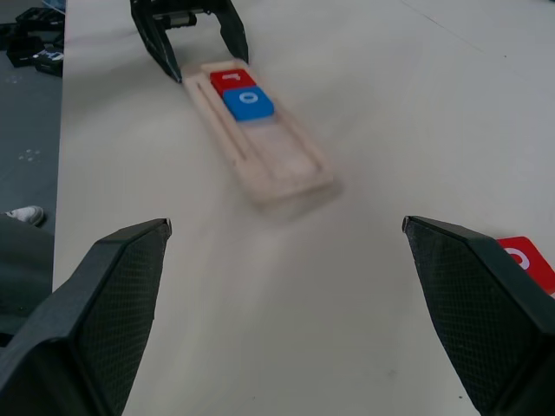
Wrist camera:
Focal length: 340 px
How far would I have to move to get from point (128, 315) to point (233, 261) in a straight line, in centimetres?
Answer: 12.6 cm
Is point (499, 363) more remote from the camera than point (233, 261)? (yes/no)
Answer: No
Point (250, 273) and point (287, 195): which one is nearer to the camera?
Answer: Point (250, 273)
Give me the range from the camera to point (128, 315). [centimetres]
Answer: 7.1 cm
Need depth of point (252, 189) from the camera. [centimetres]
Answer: 22.6 cm
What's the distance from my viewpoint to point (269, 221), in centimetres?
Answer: 21.0 cm
